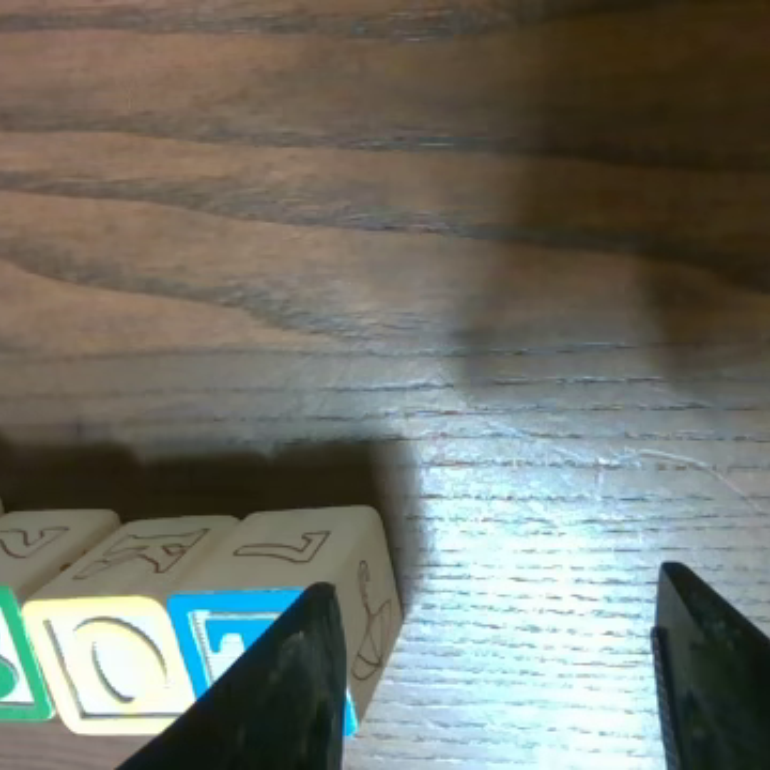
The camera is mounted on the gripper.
**If a tool must reach the pale block at (105,644) from the side not facing the cube at (289,548), is that right or left, from the camera's view?
A. left B. right**
A.

**If this photo were printed on thin paper and viewed through the back against a light, would the cube at (289,548) appear to the right or left of the pale block at (105,644)?
A. right B. left**
B.

